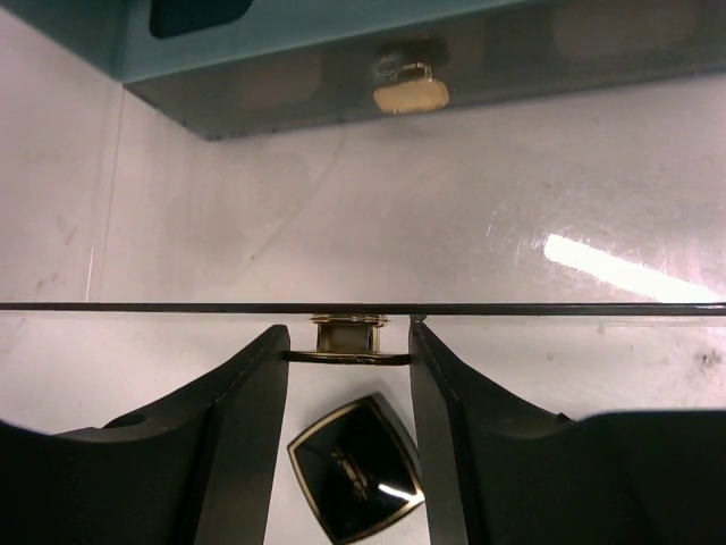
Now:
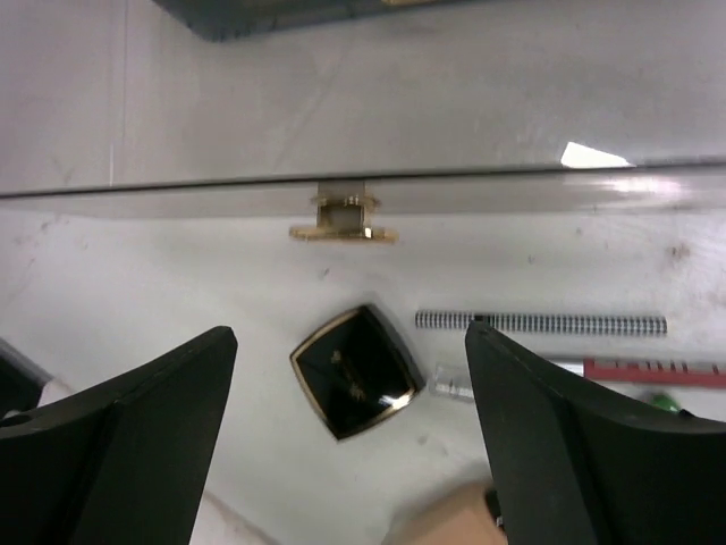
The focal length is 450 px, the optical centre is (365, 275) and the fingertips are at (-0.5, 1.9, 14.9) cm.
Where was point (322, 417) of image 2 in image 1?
[320, 519]
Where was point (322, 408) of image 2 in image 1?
[320, 508]
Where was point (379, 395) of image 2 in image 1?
[382, 495]
